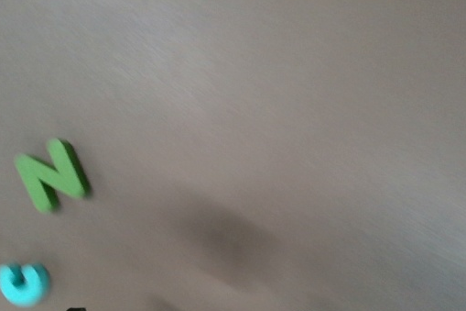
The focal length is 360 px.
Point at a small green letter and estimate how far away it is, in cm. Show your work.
Location: (41, 178)
Opposite edges: (26, 187), (79, 162)
Apparent size = √((79 − 26)² + (187 − 162)²) = 59 px
Actual size ≈ 3.2 cm
Distance = focal length × actual size / apparent size = 360 × 3.2 / 59 = 19.5 cm
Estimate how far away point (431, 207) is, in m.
0.176
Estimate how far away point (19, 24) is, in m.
0.183
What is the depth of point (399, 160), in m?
0.174
